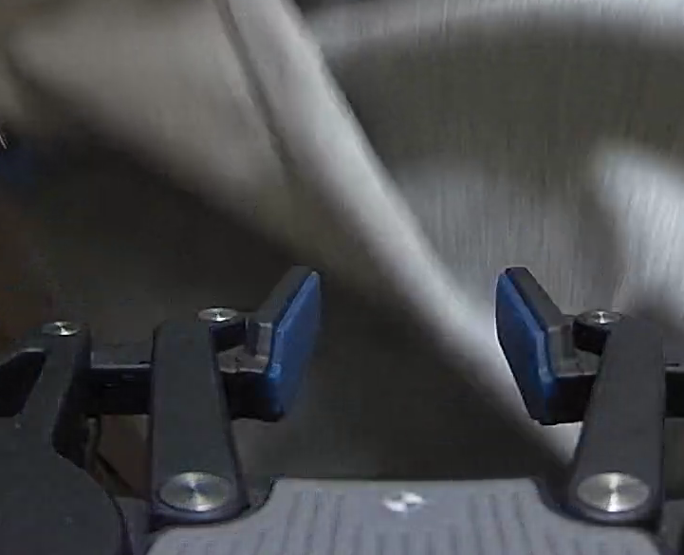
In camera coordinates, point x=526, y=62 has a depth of 18.9 centimeters.
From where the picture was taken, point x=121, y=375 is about 8.9 centimeters away.
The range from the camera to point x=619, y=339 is 9.0 centimeters.
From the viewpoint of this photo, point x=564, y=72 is 18.1 centimeters away.
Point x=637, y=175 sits 16.5 centimeters from the camera.
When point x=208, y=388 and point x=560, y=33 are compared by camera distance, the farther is point x=560, y=33.
